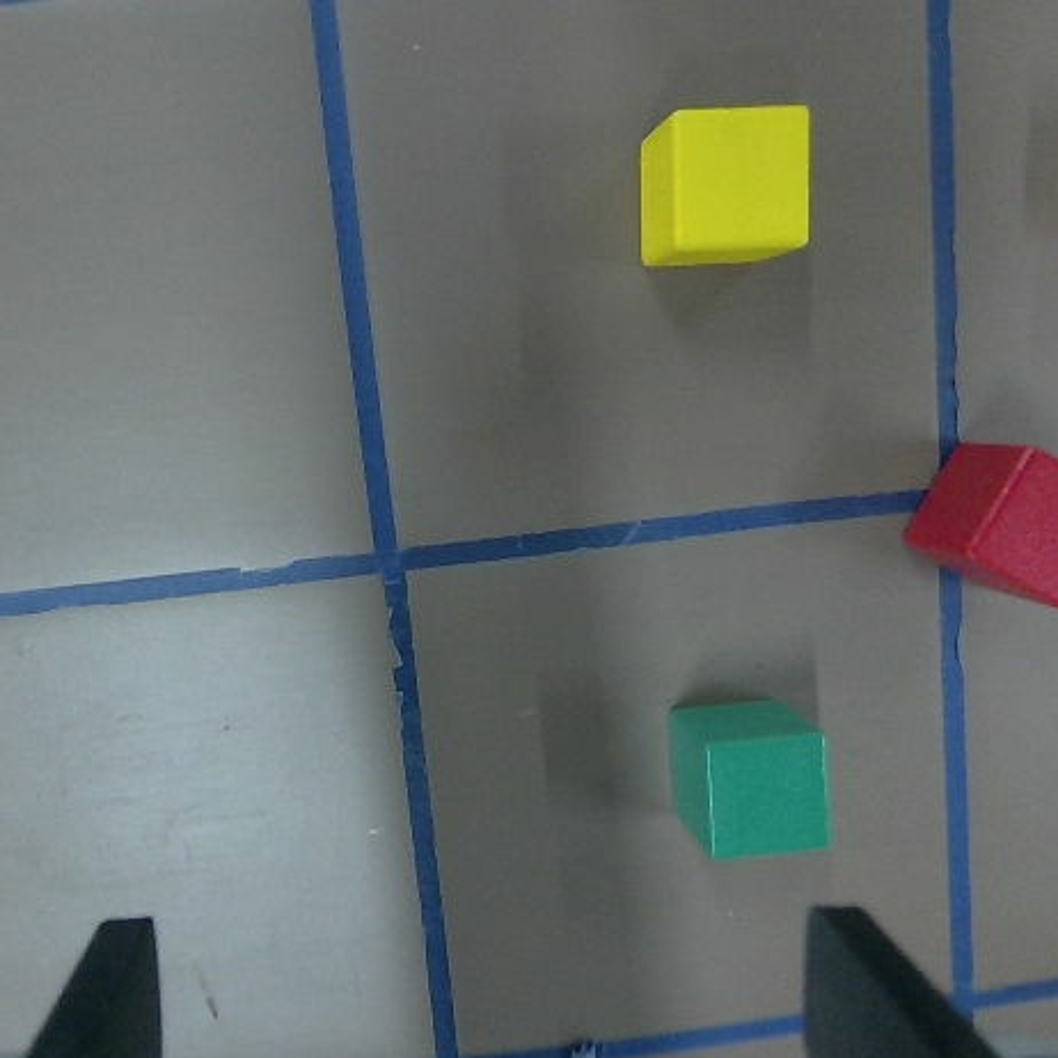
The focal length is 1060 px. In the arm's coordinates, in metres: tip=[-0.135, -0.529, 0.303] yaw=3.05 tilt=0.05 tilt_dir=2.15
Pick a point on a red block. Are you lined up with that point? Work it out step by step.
Red block: at (1017, 520)
Going straight down, the gripper lands at: (399, 588)
Offset right in the image ≈ 0.238 m
Offset up in the image ≈ 0.033 m
Image right, in the arm's axes = (cos(yaw), sin(yaw)) = (cos(3.05), sin(3.05)) = (-0.996, 0.091)
Image up, in the arm's axes = (-sin(yaw), cos(yaw)) = (-0.091, -0.996)
Move = offset right × image right + offset up × image up = 0.238 × (-0.996, 0.091) + 0.033 × (-0.091, -0.996) = (-0.240, -0.011) m
New position = tip + move = (-0.135, -0.529) + (-0.240, -0.011) = (-0.375, -0.540) m
Distance to move = √((-0.240)² + (-0.011)²) = 0.240 m
Lined up (within 0.02 m)? 0.240 ≥ 0.02, so no
